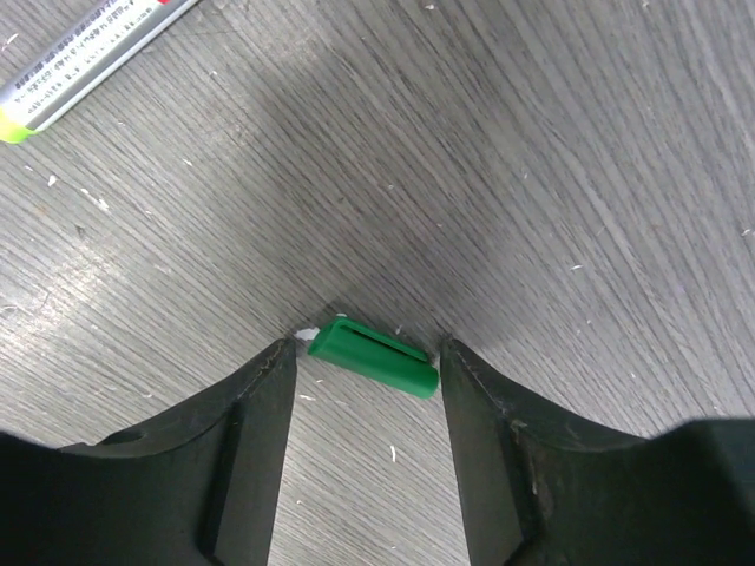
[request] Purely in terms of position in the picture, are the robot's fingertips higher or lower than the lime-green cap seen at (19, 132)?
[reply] lower
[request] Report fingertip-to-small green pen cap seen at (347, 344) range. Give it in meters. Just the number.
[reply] 0.011
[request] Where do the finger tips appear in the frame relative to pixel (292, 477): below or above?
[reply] above
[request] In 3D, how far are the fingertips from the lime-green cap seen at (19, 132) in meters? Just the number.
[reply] 0.105
